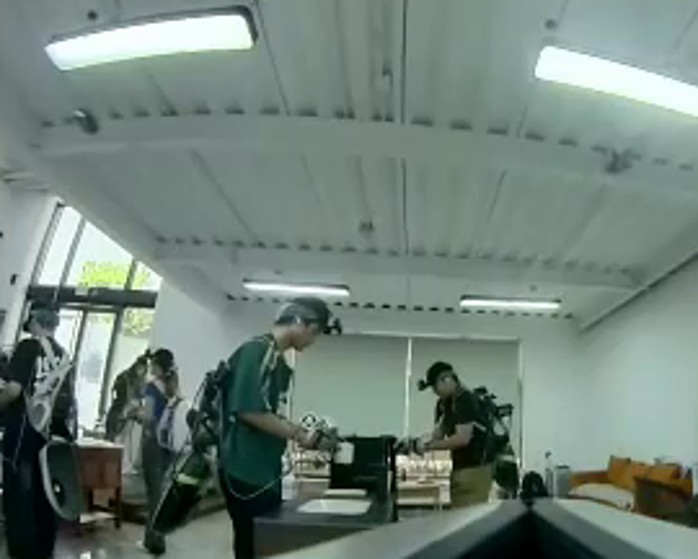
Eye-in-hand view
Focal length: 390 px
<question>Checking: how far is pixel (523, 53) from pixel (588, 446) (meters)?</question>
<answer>Around 4.63m.</answer>
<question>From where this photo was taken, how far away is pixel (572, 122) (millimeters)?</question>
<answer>I'd estimate 1984mm.</answer>
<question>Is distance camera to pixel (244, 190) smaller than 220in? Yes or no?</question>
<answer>yes</answer>
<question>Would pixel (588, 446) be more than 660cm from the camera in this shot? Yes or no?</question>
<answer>no</answer>
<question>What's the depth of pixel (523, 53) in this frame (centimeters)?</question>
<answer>Approximately 168cm.</answer>
